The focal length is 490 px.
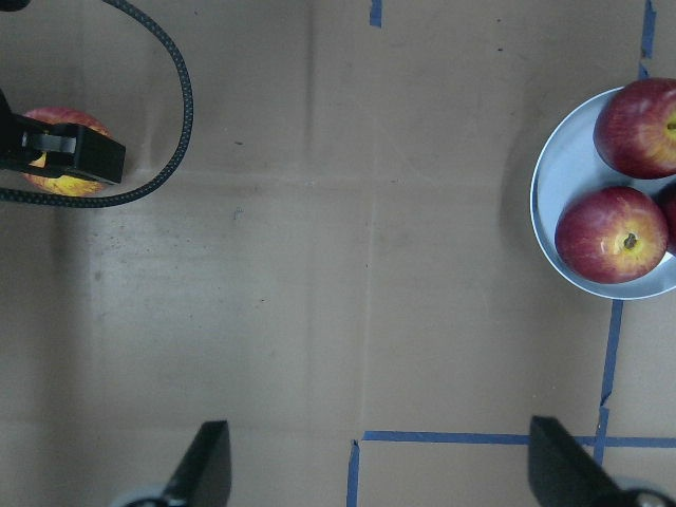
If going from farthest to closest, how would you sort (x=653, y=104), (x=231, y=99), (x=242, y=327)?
(x=242, y=327) > (x=231, y=99) > (x=653, y=104)

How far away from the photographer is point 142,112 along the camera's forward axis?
42.1cm

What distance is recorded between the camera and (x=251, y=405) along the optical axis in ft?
1.51

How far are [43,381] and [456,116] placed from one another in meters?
0.45

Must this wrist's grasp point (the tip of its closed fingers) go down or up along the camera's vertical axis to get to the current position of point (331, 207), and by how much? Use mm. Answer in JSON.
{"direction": "up", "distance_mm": 98}

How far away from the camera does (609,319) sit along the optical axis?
0.45 metres

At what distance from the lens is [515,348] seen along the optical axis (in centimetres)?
45.6

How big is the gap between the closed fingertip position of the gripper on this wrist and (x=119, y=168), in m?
0.27

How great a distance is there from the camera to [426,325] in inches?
17.78

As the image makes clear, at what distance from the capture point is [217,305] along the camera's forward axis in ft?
1.46

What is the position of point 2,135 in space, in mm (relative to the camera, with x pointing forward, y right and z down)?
(266, -188, -63)

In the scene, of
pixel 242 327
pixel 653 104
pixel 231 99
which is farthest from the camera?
pixel 242 327

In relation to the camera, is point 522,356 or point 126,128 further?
point 522,356

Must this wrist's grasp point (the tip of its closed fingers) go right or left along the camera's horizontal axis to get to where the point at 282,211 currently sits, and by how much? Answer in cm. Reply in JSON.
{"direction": "left", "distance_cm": 6.6}

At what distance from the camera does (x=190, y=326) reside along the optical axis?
1.470 feet

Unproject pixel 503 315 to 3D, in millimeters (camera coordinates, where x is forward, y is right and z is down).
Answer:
(451, 147, 60)

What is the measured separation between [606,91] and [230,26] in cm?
33.0

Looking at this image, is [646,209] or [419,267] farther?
[419,267]

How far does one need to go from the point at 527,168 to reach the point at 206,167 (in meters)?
0.28

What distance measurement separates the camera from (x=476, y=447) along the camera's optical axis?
18.46 inches

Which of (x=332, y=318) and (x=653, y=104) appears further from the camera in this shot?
(x=332, y=318)

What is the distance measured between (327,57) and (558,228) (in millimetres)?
245

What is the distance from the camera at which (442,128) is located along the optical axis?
427 millimetres

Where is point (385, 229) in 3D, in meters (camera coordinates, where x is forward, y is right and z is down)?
(0.439, 0.036, -0.018)

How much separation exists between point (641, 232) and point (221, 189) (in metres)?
0.34

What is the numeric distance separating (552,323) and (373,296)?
169 millimetres

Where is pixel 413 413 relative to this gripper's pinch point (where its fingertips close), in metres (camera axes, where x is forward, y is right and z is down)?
(0.303, 0.055, 0.095)
